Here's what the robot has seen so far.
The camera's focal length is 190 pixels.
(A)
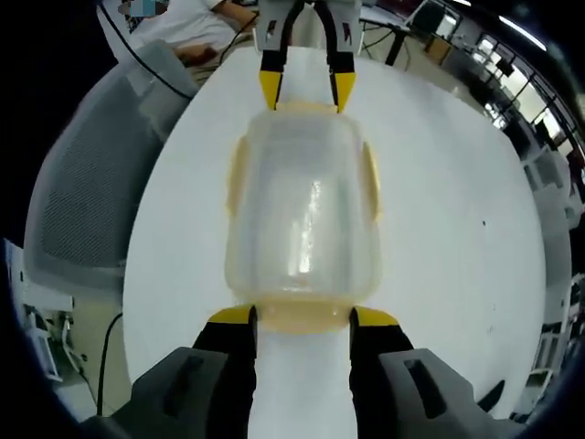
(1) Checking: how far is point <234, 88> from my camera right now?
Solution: Approx. 29.5 centimetres
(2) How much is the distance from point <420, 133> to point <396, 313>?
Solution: Approx. 31.8 centimetres
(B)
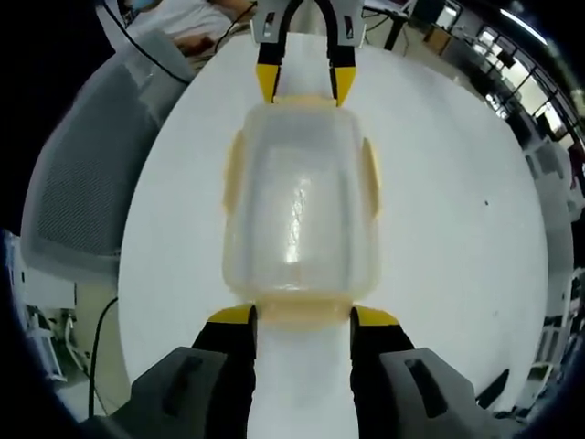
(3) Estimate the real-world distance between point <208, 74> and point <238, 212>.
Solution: Approx. 32.6 centimetres
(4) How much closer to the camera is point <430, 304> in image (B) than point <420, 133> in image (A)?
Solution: 10.6 centimetres
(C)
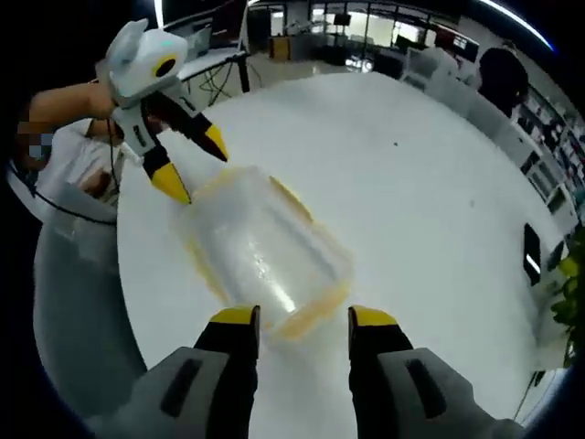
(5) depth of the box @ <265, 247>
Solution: Approx. 23.9 centimetres
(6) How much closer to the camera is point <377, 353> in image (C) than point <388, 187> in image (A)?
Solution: 18.1 centimetres
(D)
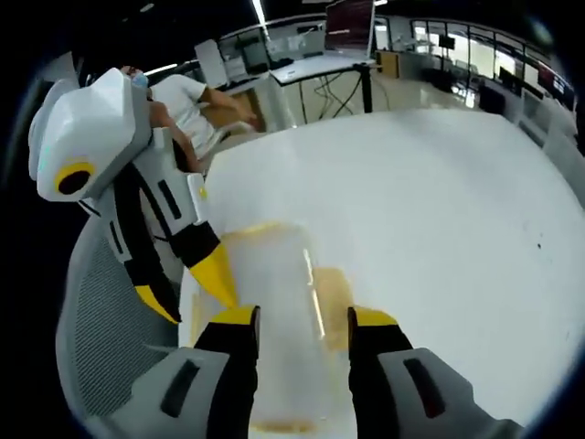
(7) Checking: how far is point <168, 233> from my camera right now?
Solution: Approx. 10.1 centimetres
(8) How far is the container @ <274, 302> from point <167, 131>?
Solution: Approx. 19.3 centimetres
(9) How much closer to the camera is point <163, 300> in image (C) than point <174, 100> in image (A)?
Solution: 5.8 centimetres
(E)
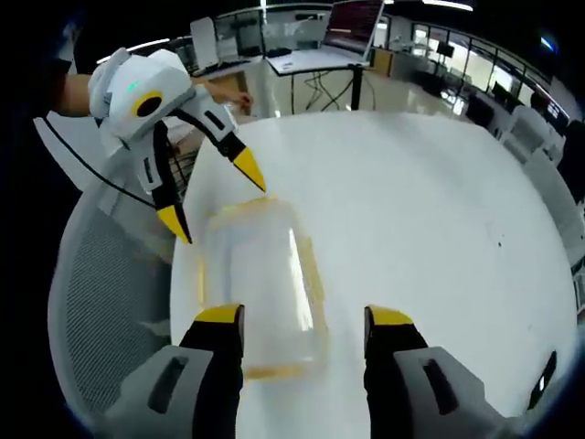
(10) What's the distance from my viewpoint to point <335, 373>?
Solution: Approx. 16.6 centimetres
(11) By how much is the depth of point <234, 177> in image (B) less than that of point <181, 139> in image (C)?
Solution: 19.2 centimetres
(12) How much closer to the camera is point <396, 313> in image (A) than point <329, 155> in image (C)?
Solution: 14.0 centimetres
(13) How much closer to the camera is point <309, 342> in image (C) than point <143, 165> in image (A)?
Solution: 6.5 centimetres
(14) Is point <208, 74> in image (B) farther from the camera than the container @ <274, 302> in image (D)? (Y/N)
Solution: Y
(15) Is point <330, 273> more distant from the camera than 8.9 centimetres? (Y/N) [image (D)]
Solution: Y
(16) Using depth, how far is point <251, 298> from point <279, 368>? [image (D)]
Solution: Approx. 8.9 centimetres
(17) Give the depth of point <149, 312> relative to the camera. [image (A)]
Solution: Approx. 16.9 centimetres
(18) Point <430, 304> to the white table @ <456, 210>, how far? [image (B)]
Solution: Approx. 14.5 centimetres
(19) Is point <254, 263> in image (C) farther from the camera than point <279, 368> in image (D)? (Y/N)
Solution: Y
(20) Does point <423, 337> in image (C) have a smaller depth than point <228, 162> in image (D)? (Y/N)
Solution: Y
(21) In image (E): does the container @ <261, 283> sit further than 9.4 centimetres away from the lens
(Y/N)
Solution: Y
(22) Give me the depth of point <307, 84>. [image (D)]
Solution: Approx. 70.0 centimetres
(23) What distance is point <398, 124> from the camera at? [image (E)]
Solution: Approx. 44.7 centimetres
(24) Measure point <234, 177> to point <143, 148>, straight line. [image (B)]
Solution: Approx. 21.9 centimetres
